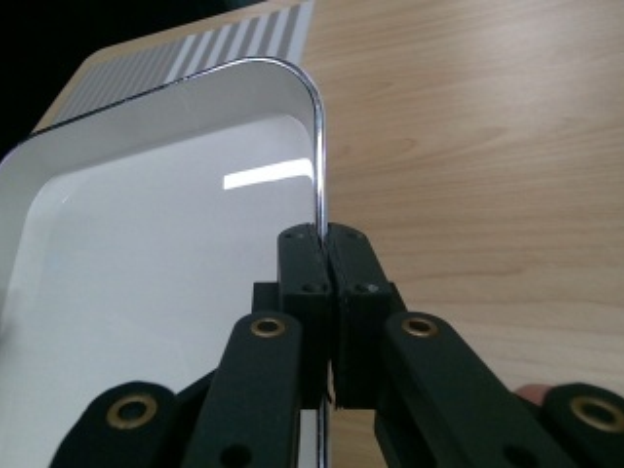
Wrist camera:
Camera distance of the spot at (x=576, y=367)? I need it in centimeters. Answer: 17.2 cm
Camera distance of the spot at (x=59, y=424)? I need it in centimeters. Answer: 14.5 cm
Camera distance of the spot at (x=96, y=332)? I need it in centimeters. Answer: 16.2 cm
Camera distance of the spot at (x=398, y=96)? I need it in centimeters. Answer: 29.8 cm
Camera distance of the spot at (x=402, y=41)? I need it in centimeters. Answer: 33.4 cm
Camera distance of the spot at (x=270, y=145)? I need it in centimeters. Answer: 17.3 cm
